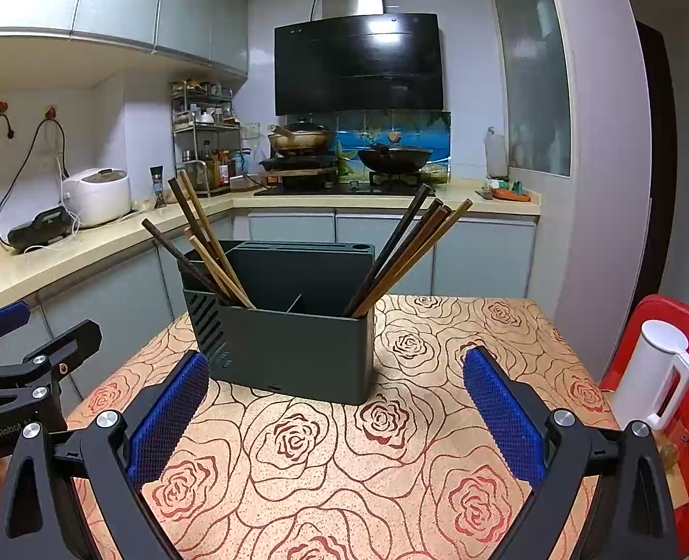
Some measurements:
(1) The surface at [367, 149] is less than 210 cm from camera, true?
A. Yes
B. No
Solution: A. Yes
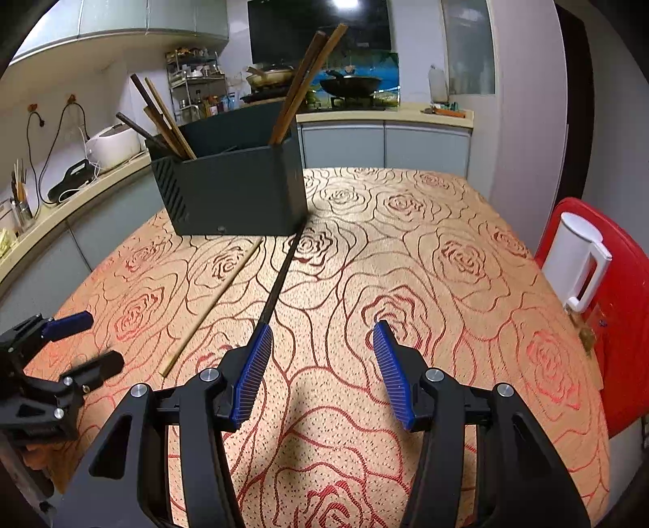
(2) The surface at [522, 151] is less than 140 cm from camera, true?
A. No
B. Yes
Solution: B. Yes
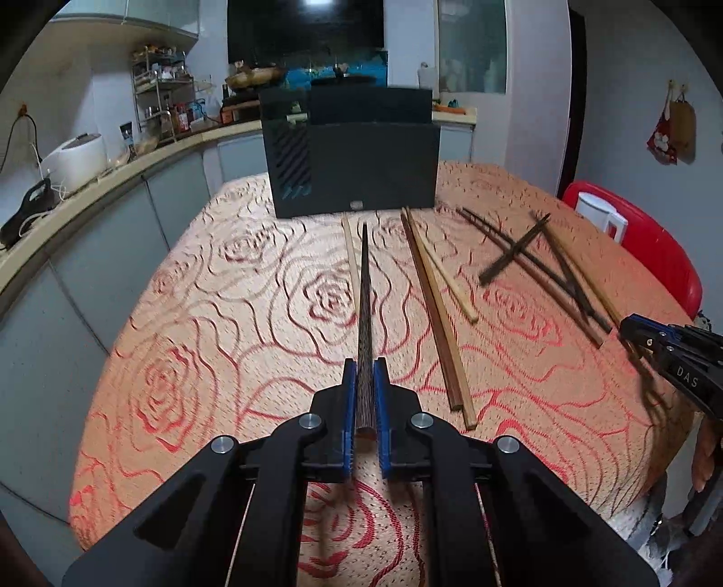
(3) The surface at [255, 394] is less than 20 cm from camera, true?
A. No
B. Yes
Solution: B. Yes
